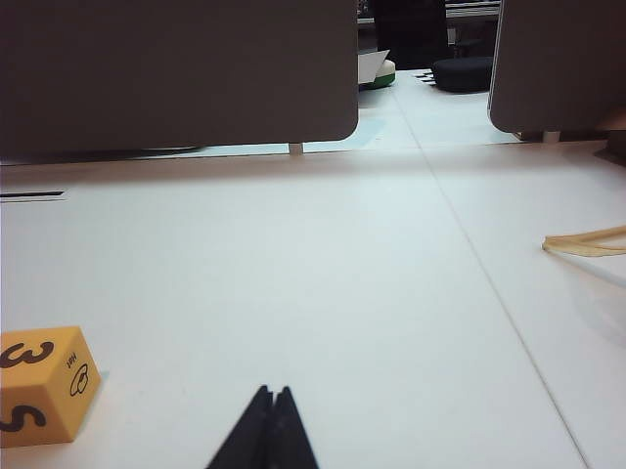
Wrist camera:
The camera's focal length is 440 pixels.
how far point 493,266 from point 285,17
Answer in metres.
Roughly 0.443m.
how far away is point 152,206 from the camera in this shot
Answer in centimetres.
Roughly 57.9cm.
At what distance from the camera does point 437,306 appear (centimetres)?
Roughly 36.8cm.
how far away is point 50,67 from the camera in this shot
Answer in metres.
Roughly 0.664m.
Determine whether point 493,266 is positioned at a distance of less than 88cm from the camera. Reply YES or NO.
YES.
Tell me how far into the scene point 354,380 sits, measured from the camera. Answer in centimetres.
Roughly 30.3cm.
